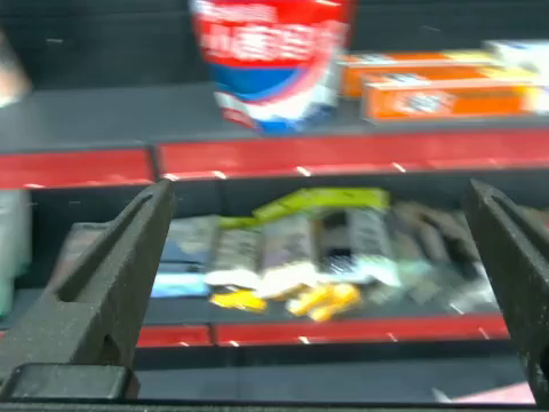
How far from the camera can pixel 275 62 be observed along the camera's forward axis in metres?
0.375

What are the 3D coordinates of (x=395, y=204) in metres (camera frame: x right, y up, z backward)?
(0.261, 0.003, -0.817)

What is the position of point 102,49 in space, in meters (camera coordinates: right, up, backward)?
(-0.299, 0.271, -0.662)

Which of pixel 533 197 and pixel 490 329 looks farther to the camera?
pixel 533 197

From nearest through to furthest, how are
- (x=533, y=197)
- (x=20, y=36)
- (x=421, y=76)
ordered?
(x=421, y=76), (x=20, y=36), (x=533, y=197)

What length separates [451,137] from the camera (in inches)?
16.01

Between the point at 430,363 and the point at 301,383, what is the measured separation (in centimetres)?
34.4

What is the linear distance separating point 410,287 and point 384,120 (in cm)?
37.7

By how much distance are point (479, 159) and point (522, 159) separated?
0.159ft

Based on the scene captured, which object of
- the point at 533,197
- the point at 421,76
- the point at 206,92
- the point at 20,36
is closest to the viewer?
the point at 421,76

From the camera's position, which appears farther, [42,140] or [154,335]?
[154,335]

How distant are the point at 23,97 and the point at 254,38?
37.3 centimetres

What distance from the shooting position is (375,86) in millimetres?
403

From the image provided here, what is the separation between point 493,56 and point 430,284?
40.4cm

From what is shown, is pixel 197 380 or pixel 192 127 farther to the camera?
pixel 197 380

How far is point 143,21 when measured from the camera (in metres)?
0.635

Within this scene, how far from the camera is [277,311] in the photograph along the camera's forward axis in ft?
2.374

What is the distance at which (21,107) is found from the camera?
1.699 feet

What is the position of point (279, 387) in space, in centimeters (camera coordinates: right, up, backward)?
(1.2, -46.8, -97.3)

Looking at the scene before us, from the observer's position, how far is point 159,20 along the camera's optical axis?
633 millimetres

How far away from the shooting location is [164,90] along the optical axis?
52.4cm

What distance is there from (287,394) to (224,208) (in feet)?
1.613

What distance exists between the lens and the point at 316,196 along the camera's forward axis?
2.685 feet
